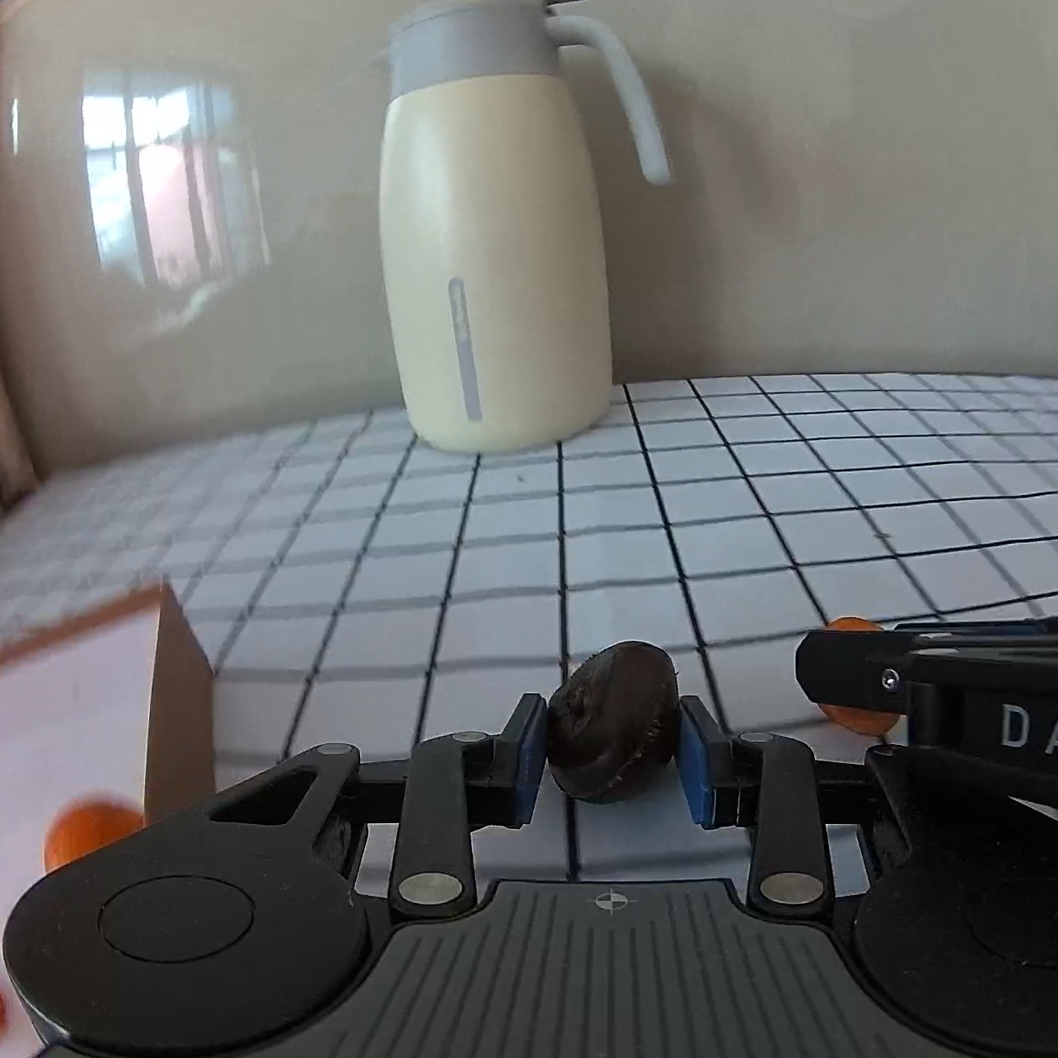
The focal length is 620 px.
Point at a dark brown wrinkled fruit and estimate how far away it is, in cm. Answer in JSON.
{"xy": [614, 723], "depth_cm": 13.3}
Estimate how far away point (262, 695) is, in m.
0.198
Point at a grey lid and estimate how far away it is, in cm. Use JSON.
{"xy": [486, 47], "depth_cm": 22.8}
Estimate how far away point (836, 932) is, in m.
0.055
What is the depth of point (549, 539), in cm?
27.4
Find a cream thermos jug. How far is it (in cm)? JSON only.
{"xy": [495, 278], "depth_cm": 29.1}
